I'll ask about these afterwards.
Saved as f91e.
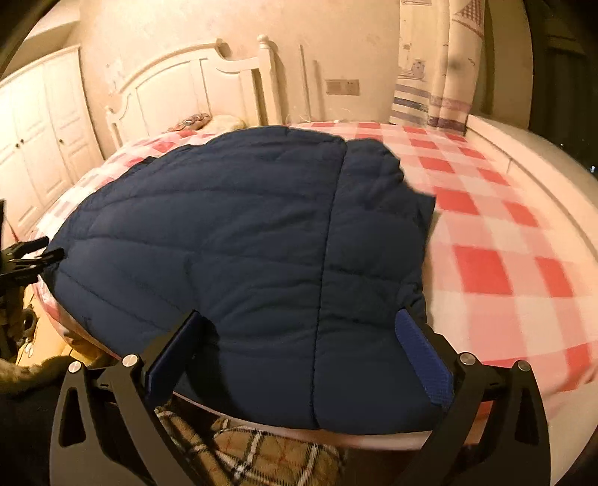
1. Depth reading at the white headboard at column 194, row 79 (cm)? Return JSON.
{"result_cm": 100.7}
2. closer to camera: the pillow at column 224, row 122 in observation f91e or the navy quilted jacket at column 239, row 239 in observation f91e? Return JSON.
{"result": "navy quilted jacket"}
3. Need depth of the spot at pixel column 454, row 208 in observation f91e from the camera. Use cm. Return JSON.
{"result_cm": 21.5}
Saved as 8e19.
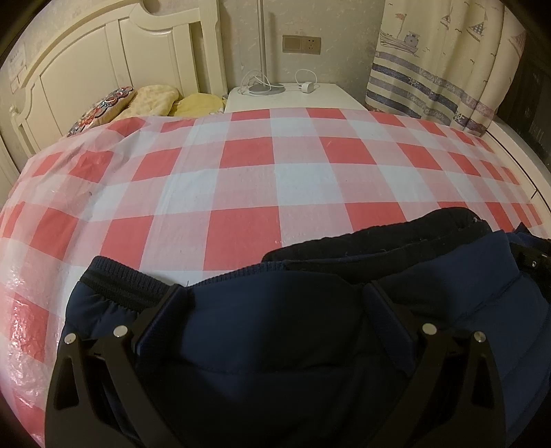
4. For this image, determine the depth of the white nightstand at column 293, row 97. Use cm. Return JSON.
{"result_cm": 68.8}
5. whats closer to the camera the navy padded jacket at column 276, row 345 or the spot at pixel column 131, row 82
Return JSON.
{"result": "navy padded jacket at column 276, row 345"}
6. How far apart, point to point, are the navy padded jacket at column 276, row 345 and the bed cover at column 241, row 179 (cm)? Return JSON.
{"result_cm": 14.9}
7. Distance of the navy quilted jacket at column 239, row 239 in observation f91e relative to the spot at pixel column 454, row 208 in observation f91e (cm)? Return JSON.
{"result_cm": 22.8}
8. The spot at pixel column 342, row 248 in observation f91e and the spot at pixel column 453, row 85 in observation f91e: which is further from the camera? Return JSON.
{"result": "spot at pixel column 453, row 85 in observation f91e"}
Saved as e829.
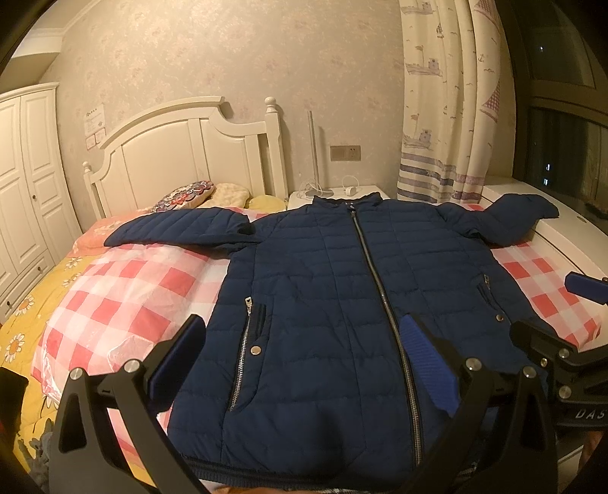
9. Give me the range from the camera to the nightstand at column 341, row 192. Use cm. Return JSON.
{"result_cm": 122.0}
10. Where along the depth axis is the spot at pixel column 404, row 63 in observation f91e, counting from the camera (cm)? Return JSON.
{"result_cm": 62.4}
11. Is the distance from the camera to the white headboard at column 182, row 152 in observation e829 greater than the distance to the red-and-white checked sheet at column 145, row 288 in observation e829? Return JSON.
{"result": true}
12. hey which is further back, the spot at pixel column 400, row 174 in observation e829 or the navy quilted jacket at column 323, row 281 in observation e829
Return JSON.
{"result": "spot at pixel column 400, row 174 in observation e829"}
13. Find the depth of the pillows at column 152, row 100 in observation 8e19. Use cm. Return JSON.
{"result_cm": 59.9}
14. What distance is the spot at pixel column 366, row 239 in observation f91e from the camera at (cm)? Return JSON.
{"result_cm": 12.9}
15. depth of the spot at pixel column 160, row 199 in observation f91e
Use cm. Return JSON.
{"result_cm": 16.0}
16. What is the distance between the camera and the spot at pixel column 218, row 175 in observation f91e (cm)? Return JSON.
{"result_cm": 17.0}
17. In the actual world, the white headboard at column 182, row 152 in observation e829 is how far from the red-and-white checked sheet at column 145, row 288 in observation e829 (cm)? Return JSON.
{"result_cm": 111.9}
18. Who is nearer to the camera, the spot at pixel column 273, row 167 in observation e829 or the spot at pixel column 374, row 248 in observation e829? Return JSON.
{"result": "spot at pixel column 374, row 248 in observation e829"}
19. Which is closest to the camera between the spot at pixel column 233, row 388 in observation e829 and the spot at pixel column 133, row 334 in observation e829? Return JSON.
{"result": "spot at pixel column 233, row 388 in observation e829"}
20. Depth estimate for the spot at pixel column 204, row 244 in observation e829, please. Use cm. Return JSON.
{"result_cm": 46.4}
